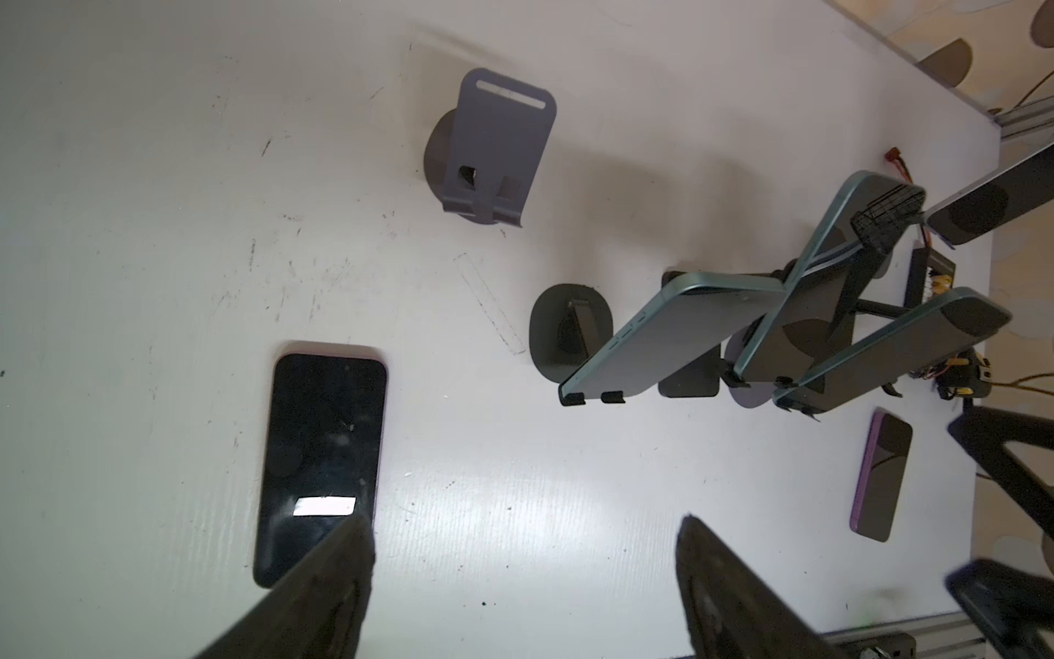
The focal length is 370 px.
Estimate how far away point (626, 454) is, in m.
0.344
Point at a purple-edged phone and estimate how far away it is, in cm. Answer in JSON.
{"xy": [884, 465], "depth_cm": 46.6}
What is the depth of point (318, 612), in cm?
7.0
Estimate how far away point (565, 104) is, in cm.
32.5
